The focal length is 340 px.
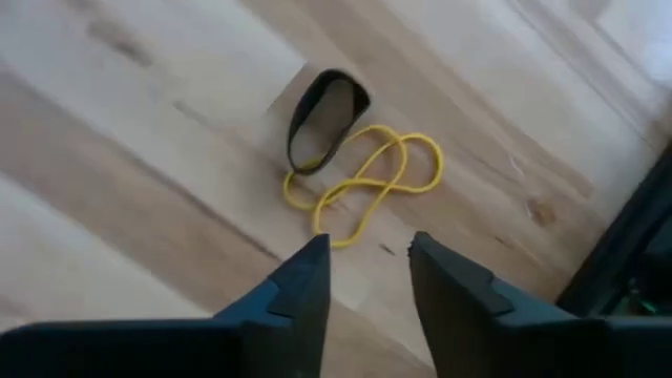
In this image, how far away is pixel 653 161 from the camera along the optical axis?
8.44 inches

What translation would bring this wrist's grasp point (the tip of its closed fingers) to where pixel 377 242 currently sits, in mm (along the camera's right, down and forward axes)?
(8, 10, 77)

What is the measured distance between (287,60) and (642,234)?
212 millimetres

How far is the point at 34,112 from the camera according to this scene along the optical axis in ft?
0.497

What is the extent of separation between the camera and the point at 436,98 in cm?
18.6

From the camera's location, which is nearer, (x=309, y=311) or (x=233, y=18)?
(x=309, y=311)

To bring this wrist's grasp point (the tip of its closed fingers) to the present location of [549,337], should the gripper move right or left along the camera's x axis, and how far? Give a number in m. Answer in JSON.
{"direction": "right", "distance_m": 0.017}

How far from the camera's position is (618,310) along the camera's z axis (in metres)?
0.196

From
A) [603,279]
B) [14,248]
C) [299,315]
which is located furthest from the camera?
[603,279]

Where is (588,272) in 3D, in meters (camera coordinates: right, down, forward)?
(0.150, 0.050, 0.206)

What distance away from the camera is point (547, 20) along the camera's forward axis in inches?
7.68

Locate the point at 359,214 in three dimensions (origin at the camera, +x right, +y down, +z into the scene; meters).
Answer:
(0.009, 0.013, 0.183)

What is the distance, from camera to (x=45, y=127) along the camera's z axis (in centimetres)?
15.3

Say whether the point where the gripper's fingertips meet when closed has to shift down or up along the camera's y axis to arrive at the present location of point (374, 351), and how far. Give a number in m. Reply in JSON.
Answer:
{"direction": "down", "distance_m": 0.072}

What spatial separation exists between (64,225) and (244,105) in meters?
0.100

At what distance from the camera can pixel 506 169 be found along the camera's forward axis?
198mm

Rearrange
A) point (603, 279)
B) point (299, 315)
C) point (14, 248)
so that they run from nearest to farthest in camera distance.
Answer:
point (299, 315)
point (14, 248)
point (603, 279)

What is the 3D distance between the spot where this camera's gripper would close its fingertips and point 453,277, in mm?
39

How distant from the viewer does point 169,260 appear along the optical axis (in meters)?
0.167

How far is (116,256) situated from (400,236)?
0.144 meters

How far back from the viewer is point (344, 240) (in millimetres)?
183

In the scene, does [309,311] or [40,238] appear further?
[40,238]

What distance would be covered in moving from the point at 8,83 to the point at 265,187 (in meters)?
0.119

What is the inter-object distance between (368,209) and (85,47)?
15.4 centimetres

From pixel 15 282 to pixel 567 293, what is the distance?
0.962 feet

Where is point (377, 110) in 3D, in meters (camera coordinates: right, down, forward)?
(0.018, -0.042, 0.181)

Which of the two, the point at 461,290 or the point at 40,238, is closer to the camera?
the point at 461,290
